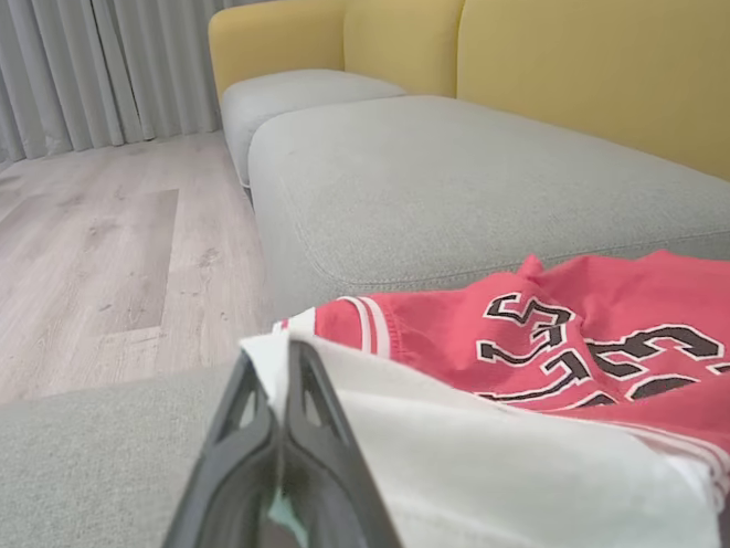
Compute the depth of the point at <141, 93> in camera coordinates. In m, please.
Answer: 3.142 meters
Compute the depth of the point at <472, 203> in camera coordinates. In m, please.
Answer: 0.653 meters
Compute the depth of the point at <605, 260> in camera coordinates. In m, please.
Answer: 0.412 meters
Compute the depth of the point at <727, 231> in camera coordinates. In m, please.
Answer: 0.628 meters
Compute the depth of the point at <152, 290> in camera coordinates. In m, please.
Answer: 1.305 meters
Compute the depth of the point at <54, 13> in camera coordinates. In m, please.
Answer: 2.864 meters
